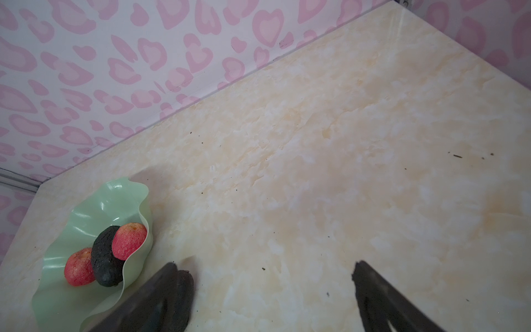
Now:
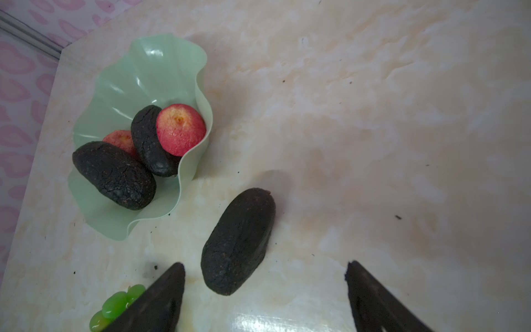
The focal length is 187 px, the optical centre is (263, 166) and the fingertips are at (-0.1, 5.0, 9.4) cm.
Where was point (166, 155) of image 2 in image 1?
[113, 264]
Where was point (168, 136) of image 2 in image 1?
[118, 247]
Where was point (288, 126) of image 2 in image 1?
[204, 221]
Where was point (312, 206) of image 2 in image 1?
[218, 275]
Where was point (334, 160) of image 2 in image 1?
[230, 239]
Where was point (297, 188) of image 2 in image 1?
[210, 264]
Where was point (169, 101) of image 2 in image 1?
[127, 218]
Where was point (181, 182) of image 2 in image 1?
[125, 280]
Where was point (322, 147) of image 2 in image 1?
[223, 232]
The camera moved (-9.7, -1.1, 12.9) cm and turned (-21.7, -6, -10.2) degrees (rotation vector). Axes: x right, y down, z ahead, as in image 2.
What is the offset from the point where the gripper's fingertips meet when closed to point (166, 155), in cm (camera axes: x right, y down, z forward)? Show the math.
In image 1: (113, 264)
Lens distortion: small, but non-square pixels can throw off triangulation
Estimated depth ≈ 21.7 cm
Right of the camera ≈ -11.3 cm
Down from the camera ≈ -1.1 cm
From the fingertips = (right, down, depth) − fingertips = (-11.3, -1.1, 21.7) − (-0.1, 5.0, 9.4) = (-11.2, -6.1, 12.3) cm
Between the fingers? no
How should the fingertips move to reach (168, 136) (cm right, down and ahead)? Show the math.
In image 1: (118, 247)
Lens distortion: small
With the camera's turn undone = (118, 247) rotated by (21.7, 6, 10.2) degrees = (150, 148)
Parallax in x = 150 − 168 = -18 px
Pixels from centre = 150 − 263 = -113 px
Depth = (focal length × move right − pixels from centre × move ahead) / parallax = (187 × (-9.7) − (-113) × 12.9) / (-18) = (-1813.9 − (-1457.7)) / (-18) = -356.2 / (-18) = 19.8 cm
Right of the camera ≈ -10.1 cm
Down from the camera ≈ -3.0 cm
From the fingertips = (right, down, depth) − fingertips = (-10.1, -3.0, 19.8) − (-0.1, 5.0, 9.4) = (-10.0, -8.0, 10.4) cm
Between the fingers? no
